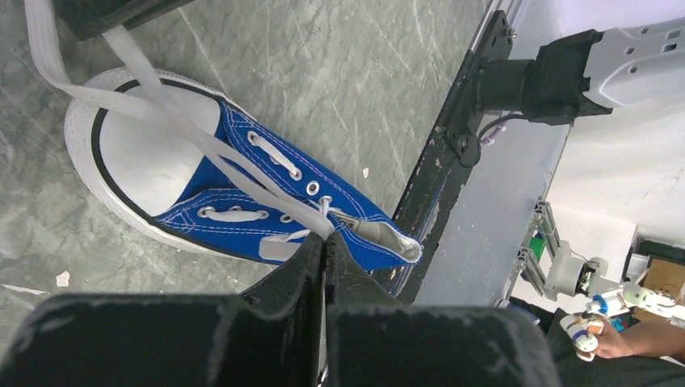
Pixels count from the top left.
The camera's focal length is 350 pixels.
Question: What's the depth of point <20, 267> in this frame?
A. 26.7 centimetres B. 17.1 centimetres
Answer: B

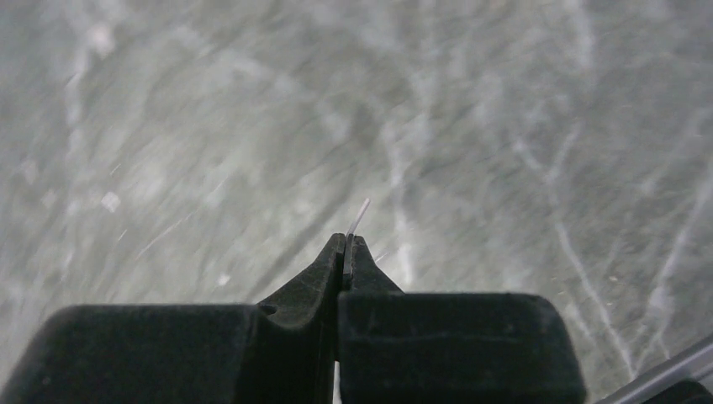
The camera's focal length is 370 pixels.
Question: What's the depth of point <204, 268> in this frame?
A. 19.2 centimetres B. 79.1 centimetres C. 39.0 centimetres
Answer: A

